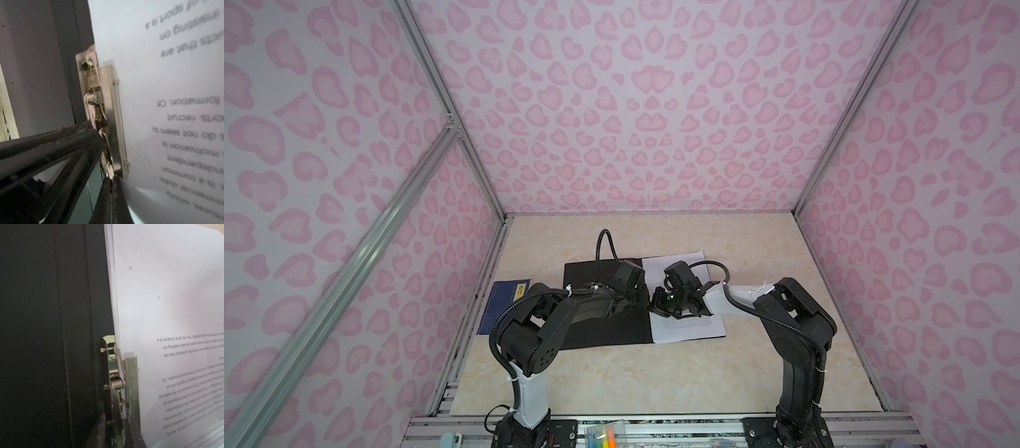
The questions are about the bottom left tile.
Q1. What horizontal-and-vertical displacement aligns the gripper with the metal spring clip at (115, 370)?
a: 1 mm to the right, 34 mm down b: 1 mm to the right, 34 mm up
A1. b

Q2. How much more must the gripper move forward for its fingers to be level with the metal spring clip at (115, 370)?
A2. 11 mm

